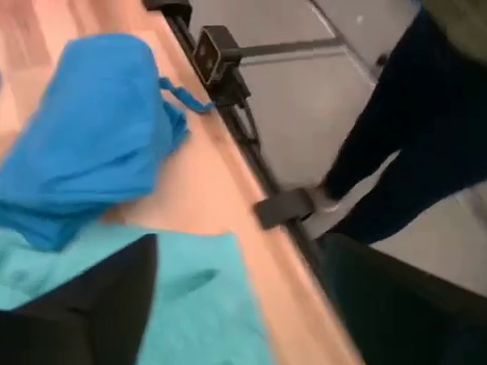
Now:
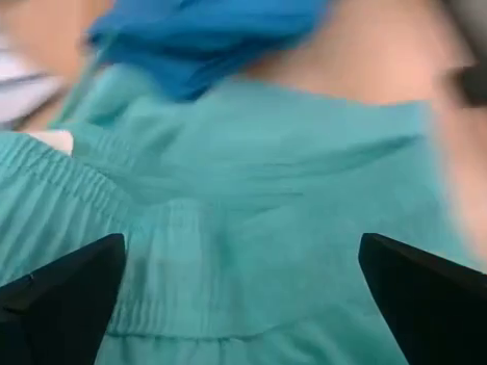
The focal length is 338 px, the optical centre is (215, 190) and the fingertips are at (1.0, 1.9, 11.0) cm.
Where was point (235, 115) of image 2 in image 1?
[93, 258]
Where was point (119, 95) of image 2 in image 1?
out of view
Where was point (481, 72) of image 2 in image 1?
[275, 203]
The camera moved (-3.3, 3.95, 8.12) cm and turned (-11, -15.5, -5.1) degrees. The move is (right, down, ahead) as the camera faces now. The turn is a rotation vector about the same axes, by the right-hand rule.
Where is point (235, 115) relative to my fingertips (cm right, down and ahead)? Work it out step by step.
In image 1: (93, 258)
Lens distortion: small
With the camera's turn undone = (93, 258) rotated by (11, 15.5, 5.1) degrees = (188, 184)
Parallax in y = 184 - 115 = 69 px
Pixels from centre = 184 - 190 = -6 px
Depth = (focal length · move down - pixels from centre · move ahead) / parallax = (338 · 3.95 - (-6) · 8.12) / 69 = (1335.1 - (-48.72)) / 69 = 1383.82 / 69 = 20.1 cm
Right of the camera = (x - centre x) · depth / focal length = (235 - 215) · 20.1 / 338 = 1.2 cm
Down from the camera = (y - centre y) · depth / focal length = (115 - 190) · 20.1 / 338 = -4.5 cm
From the fingertips = (right, down, depth) - fingertips = (1.2, -4.5, 20.1) - (1.0, 1.9, 11.0) = (0.2, -6.4, 9.1) cm
Between the fingers? no
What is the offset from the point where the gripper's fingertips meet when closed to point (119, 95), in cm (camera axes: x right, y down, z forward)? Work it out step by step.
In image 1: out of view, so can't triangulate
Depth by eye ≈ 19.6 cm
Right of the camera = (x - centre x) · depth / focal length = (119 - 215) · 19.6 / 338 = -5.6 cm
Down from the camera = (y - centre y) · depth / focal length = (95 - 190) · 19.6 / 338 = -5.5 cm
From the fingertips = (right, down, depth) - fingertips = (-5.6, -5.5, 19.6) - (1.0, 1.9, 11.0) = (-6.6, -7.4, 8.6) cm
Between the fingers? no
